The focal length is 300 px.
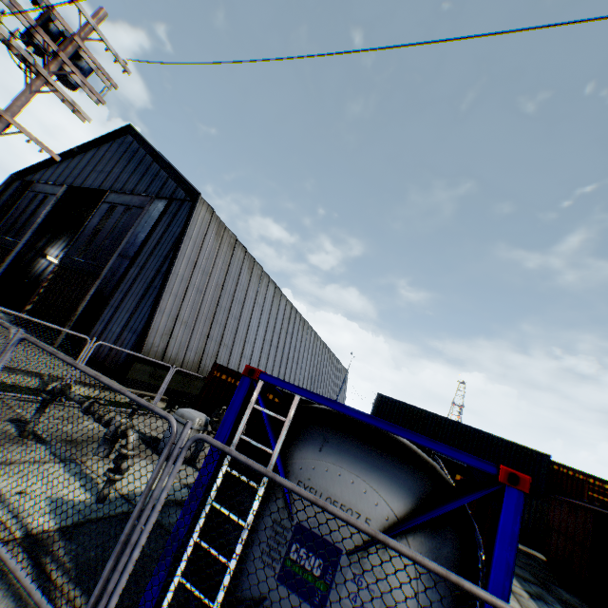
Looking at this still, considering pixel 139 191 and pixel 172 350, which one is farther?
pixel 139 191

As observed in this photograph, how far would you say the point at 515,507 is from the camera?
2.48 m

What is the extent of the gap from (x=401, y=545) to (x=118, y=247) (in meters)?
20.8

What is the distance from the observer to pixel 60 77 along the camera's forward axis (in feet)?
25.8

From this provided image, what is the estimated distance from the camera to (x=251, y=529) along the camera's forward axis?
10.0 ft

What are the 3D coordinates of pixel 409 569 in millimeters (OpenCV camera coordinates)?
(905, 2269, 2598)

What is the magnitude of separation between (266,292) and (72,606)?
23102 millimetres

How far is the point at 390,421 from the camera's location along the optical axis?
25016 millimetres

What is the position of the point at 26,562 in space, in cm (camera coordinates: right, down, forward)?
(-326, 303, 356)

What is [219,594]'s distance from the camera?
2.85 m

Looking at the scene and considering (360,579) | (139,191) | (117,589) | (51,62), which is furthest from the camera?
(139,191)

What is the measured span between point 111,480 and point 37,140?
7.88 m

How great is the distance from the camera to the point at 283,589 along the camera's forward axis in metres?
2.74

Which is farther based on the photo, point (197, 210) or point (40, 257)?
point (40, 257)

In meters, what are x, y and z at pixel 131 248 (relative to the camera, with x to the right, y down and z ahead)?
(-10.36, -3.34, 18.27)

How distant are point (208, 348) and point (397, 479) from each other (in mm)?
17465

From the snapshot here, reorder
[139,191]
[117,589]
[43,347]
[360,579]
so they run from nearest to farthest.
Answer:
[360,579]
[117,589]
[43,347]
[139,191]

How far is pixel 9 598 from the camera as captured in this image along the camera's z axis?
10.1ft

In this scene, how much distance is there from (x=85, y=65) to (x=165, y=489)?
34.6 feet

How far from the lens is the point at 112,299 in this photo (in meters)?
16.9

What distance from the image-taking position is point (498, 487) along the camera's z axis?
2576 mm

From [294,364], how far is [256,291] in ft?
37.2

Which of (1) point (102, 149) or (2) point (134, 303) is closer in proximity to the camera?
(2) point (134, 303)
